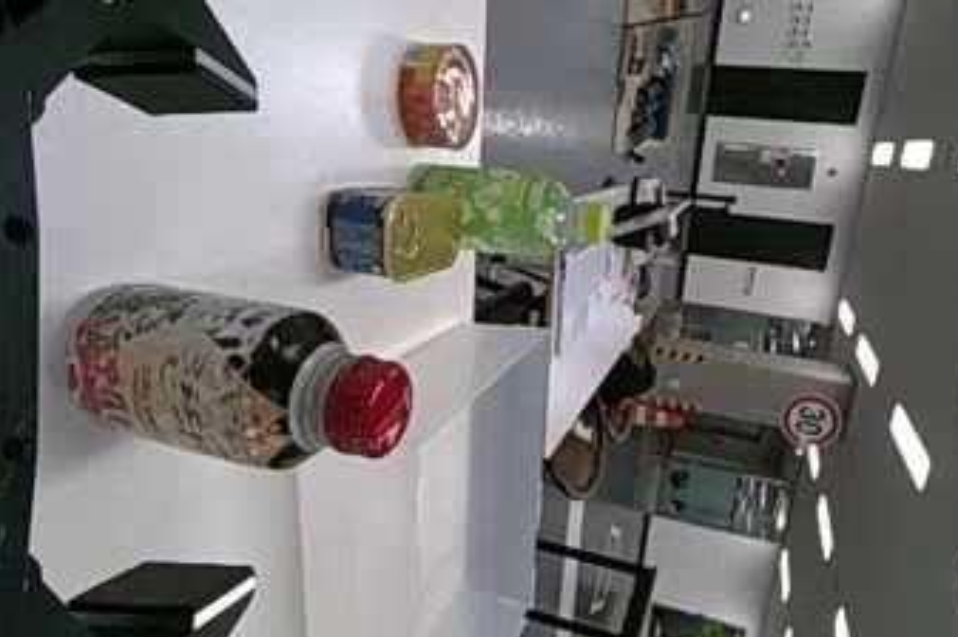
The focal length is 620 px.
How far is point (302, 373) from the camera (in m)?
0.226
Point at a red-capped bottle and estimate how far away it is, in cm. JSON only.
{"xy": [214, 373], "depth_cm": 21.8}
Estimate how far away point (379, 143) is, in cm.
42.9
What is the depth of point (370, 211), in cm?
37.1
